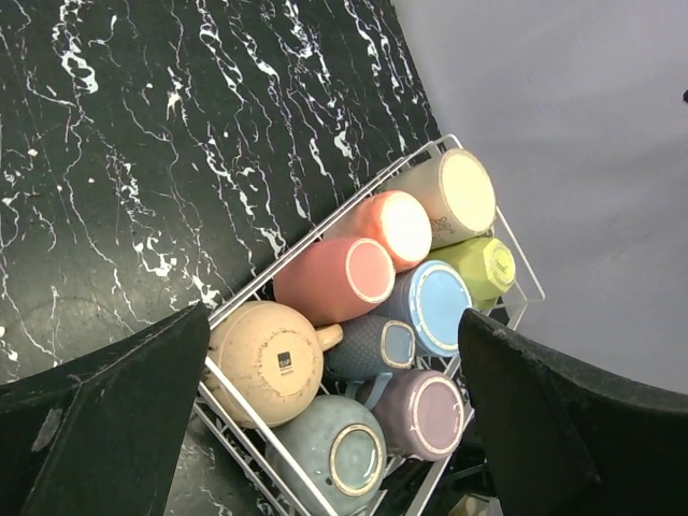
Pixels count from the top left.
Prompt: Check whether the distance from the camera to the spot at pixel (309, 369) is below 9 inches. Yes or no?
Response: No.

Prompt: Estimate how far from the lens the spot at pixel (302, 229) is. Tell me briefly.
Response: I'd estimate 20.3 inches.

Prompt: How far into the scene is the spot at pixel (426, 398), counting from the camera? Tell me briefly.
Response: About 15.6 inches from the camera.

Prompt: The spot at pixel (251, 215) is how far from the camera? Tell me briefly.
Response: 18.8 inches, roughly.

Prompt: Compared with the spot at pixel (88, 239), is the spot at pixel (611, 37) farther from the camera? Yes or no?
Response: Yes.

